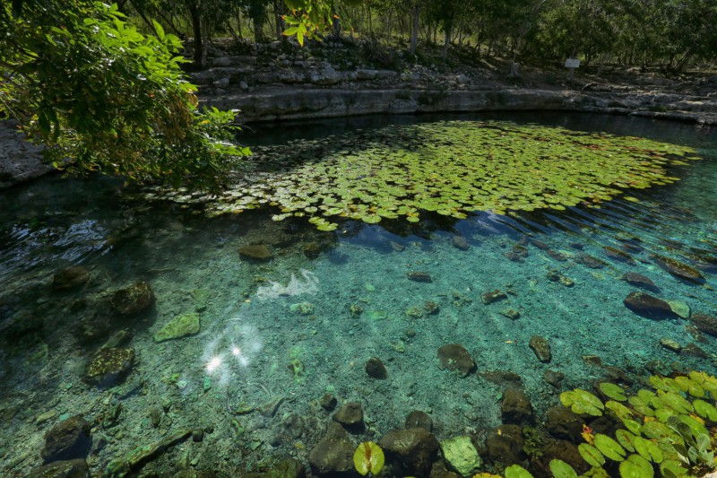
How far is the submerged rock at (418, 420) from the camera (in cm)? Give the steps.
Endpoints: (404, 421), (432, 421)
Real size ≈ 22.8 cm
Size in the image = 432 - 404 = 28 px
Focal length ≈ 310 px
Distance from the camera = focal length × real size / size in the image = 310 × 22.8 / 28 = 252.4 cm
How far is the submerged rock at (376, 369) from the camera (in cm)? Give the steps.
Endpoints: (365, 370), (387, 370)
Real size ≈ 20.9 cm
Size in the image = 387 - 365 = 22 px
Distance from the camera = focal length × real size / size in the image = 310 × 20.9 / 22 = 294.5 cm
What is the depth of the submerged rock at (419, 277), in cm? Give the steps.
Endpoints: (406, 275), (431, 277)
Real size ≈ 34.2 cm
Size in the image = √((431 - 406)² + (277 - 275)²) = 25 px
Distance from the camera = focal length × real size / size in the image = 310 × 34.2 / 25 = 424.1 cm
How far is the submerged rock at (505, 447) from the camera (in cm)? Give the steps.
Endpoints: (484, 443), (524, 443)
Real size ≈ 30.4 cm
Size in the image = 524 - 484 = 40 px
Distance from the camera = focal length × real size / size in the image = 310 × 30.4 / 40 = 235.6 cm
